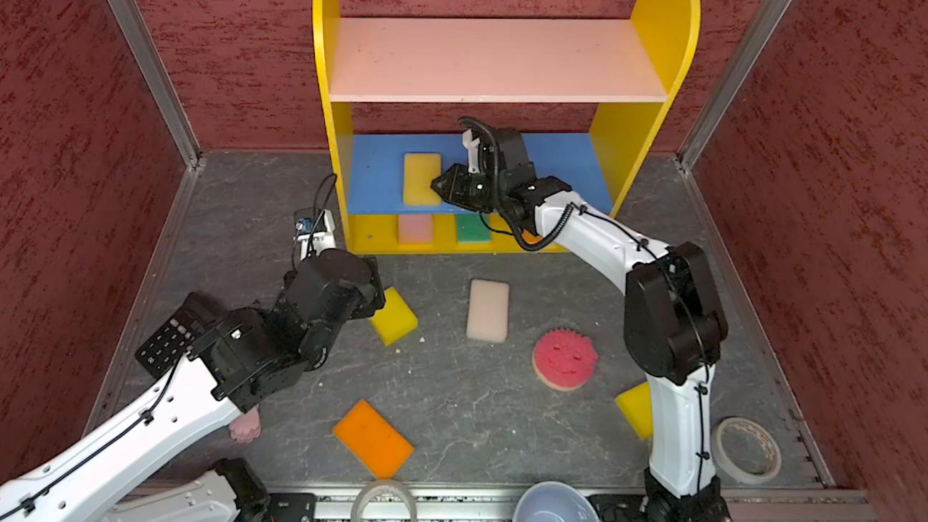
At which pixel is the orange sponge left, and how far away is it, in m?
(362, 428), 0.824 m
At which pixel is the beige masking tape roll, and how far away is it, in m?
(741, 450), 0.824 m
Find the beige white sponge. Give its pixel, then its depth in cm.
(488, 308), 95.8 cm
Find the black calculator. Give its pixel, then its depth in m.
(188, 317), 0.939 m
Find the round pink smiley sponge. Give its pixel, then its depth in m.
(564, 360), 0.883 m
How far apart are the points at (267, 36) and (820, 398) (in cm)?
118.3
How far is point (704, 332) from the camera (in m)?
0.56
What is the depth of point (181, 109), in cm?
117.2
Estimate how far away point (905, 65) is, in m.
0.72
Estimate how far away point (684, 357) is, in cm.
55.1
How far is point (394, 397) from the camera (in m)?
0.87
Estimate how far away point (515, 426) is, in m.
0.85
